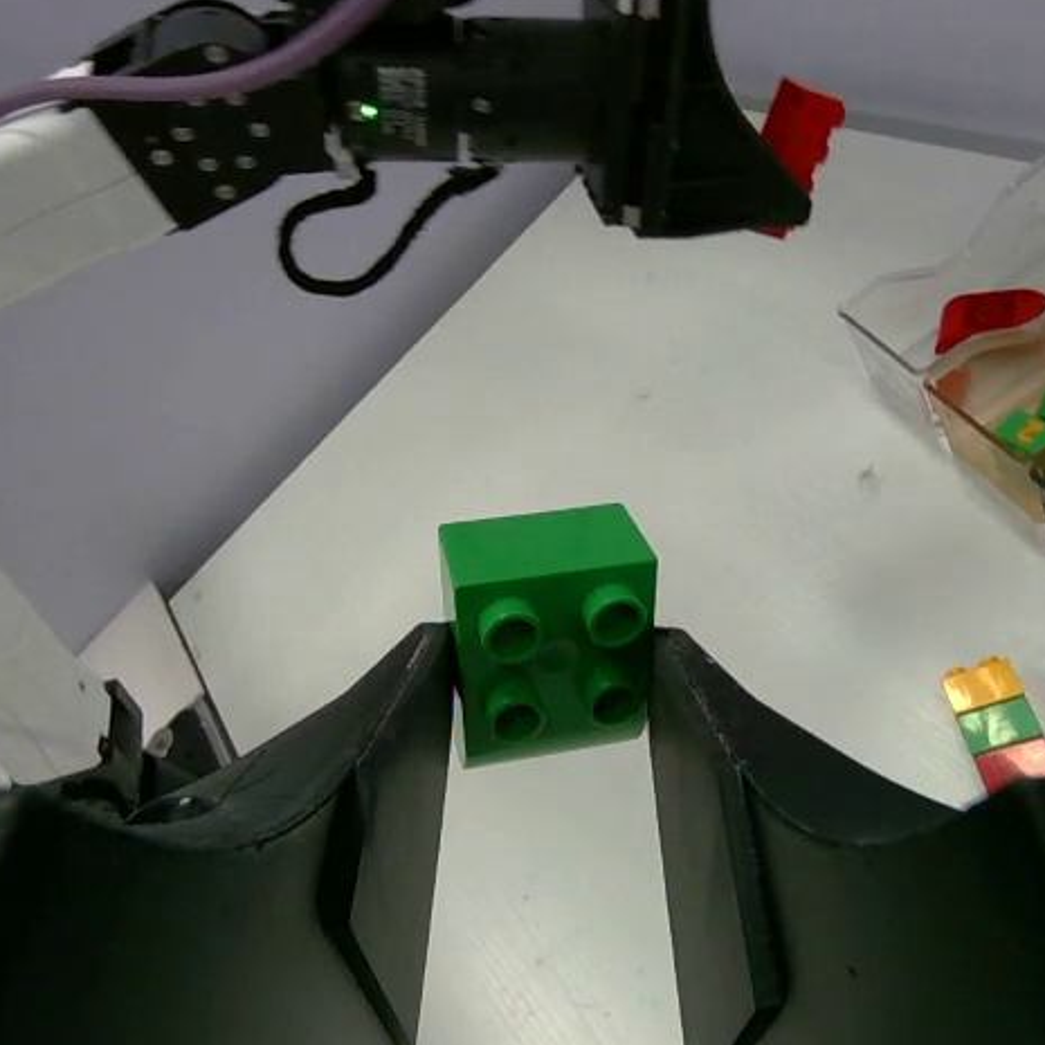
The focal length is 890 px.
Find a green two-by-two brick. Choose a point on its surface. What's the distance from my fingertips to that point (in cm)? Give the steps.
Where the fingertips would meet: at (549, 644), depth ≈ 14.9 cm
Green two-by-two brick: at (551, 625), depth ≈ 13.5 cm
Forward = object depth - fingertip depth = 13.5 - 14.9 = -1.4 cm
Right of the fingertips ≈ 0.0 cm
Down from the fingertips ≈ -0.5 cm
Distance = sqrt(forward^2 + right^2 + down^2) = sqrt((-1.4)^2 + 0.0^2 + (-0.5)^2) = 1.5 cm
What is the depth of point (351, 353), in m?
0.88
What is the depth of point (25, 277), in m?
0.34
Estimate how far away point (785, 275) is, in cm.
66.2
